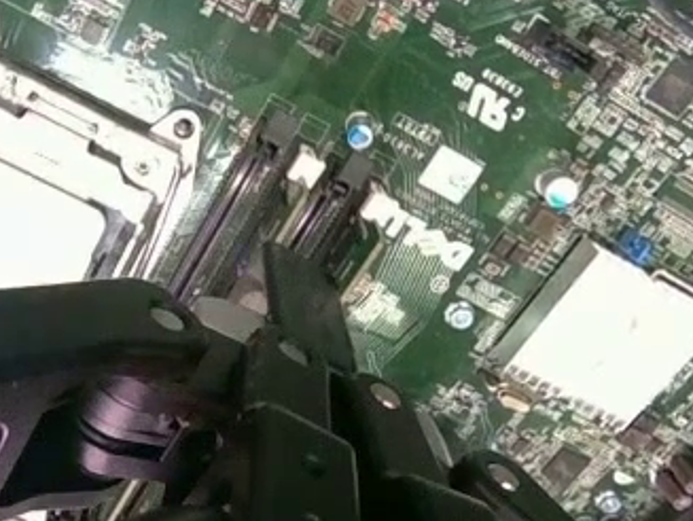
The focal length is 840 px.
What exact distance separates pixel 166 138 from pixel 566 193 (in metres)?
0.102

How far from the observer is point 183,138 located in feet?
0.699

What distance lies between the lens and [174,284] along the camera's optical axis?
22.9cm

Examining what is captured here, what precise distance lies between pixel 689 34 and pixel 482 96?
47 mm

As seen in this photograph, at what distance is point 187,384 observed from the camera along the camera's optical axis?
120 mm

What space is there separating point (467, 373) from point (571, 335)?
0.104 feet

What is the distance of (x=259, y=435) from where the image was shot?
3.83 inches

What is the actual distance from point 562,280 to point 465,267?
0.085 feet

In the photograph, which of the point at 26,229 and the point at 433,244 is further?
the point at 433,244

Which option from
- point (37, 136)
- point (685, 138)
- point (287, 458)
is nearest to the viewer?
point (287, 458)

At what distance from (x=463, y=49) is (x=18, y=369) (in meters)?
0.153

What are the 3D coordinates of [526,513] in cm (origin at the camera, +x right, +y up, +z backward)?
(2.5, -3.5, -11.8)

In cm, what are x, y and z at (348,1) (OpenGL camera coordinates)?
(0.0, 6.1, -20.5)

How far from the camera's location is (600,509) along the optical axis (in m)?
0.278

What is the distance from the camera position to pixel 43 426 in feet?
0.346

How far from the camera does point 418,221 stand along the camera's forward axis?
0.231m

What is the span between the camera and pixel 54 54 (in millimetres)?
201

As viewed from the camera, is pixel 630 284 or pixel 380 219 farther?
pixel 630 284

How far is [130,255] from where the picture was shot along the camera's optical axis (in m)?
0.222

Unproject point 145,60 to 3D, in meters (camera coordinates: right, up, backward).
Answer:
(-0.049, 0.049, -0.205)

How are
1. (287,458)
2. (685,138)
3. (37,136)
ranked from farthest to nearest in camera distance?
1. (685,138)
2. (37,136)
3. (287,458)

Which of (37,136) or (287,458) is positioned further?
(37,136)

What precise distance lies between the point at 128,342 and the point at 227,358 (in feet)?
0.080
